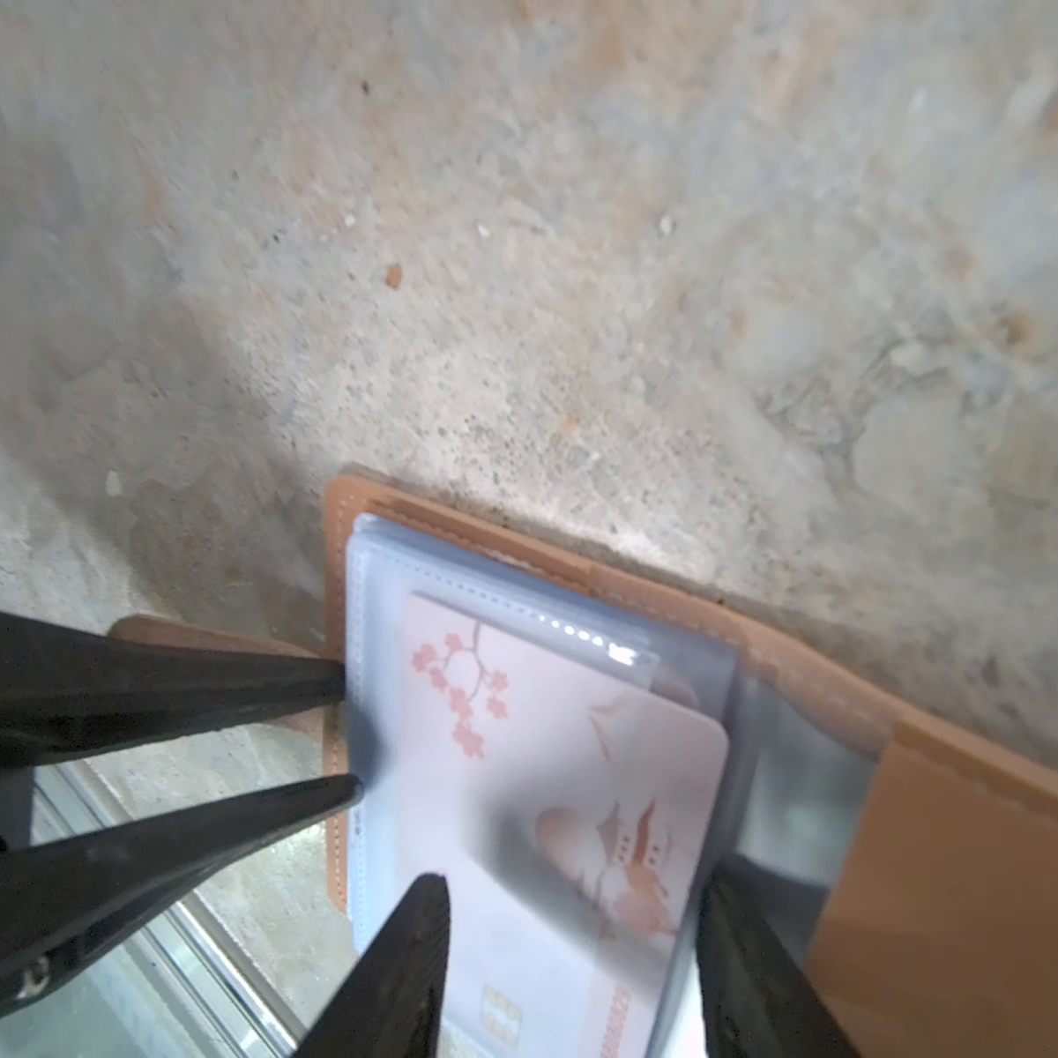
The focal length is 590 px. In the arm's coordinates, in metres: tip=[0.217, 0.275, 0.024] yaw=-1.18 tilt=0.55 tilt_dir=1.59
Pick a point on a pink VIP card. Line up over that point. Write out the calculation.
Pink VIP card: pixel (534, 732)
Spot straight below the gripper: (589, 872)
Gap right in the picture ≈ -0.011 m
Gap up in the picture ≈ 0.022 m
Picture right, in the arm's axes = (cos(yaw), sin(yaw)) = (cos(-1.18), sin(-1.18)) = (0.381, -0.925)
Picture up, in the arm's axes = (-sin(yaw), cos(yaw)) = (0.925, 0.381)
Move = gap right × picture right + gap up × picture up = -0.011 × (0.381, -0.925) + 0.022 × (0.925, 0.381) = (0.016, 0.019) m
Target = tip + move = (0.217, 0.275) + (0.016, 0.019) = (0.233, 0.294) m
Distance to move = √(0.016² + 0.019²) = 0.025 m
Lined up to begin with (within 0.02 m)? 0.025 ≥ 0.02, so no
